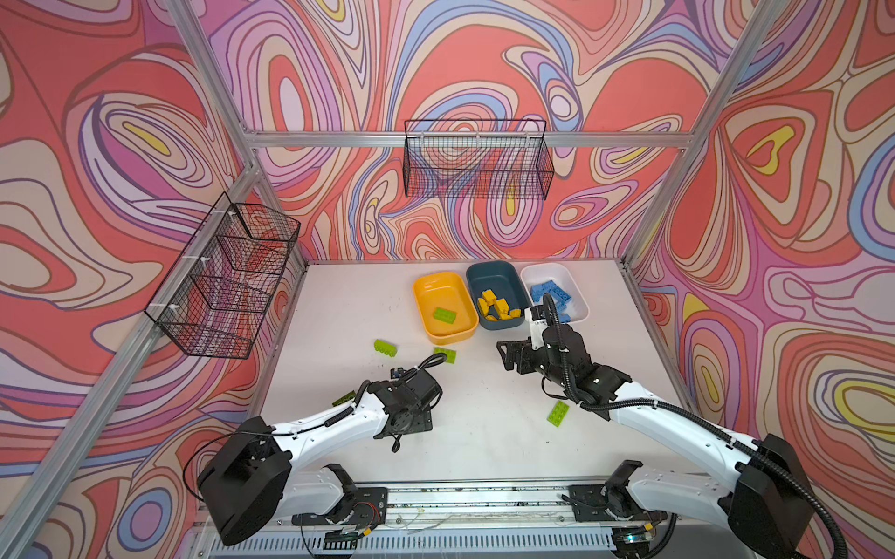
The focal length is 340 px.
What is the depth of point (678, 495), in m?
0.541
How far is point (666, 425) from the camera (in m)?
0.494
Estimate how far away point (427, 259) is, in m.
1.283
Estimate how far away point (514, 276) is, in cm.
112.3
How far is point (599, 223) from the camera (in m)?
1.180
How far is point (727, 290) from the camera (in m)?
0.829
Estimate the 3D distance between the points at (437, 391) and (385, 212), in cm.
66.8
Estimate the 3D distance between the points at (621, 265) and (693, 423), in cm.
89.6
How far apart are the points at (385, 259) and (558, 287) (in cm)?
62.8
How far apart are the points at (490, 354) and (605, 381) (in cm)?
43.8
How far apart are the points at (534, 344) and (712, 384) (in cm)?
54.0
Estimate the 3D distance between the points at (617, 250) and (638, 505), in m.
0.905
